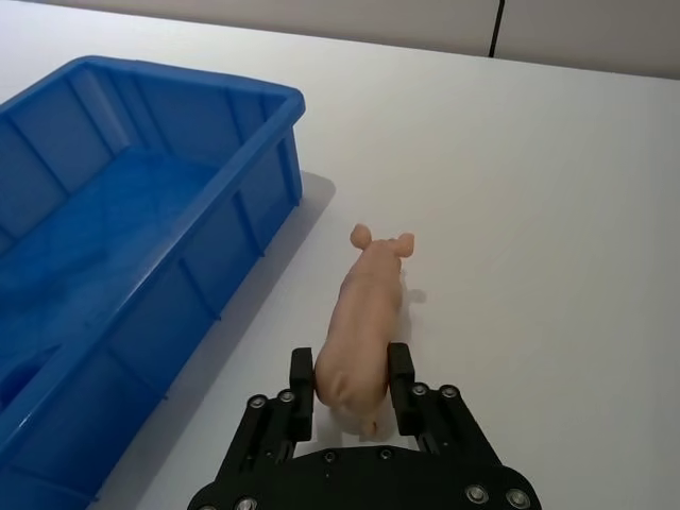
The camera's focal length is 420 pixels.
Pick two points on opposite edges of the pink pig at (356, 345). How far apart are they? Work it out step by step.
True size ≈ 7.8 cm
Opposite edges: (344, 411), (377, 240)
Apparent size = sqrt((377 - 344)^2 + (411 - 240)^2) = 174 px
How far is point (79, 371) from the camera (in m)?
0.142
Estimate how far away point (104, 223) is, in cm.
27.9
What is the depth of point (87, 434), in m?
0.160
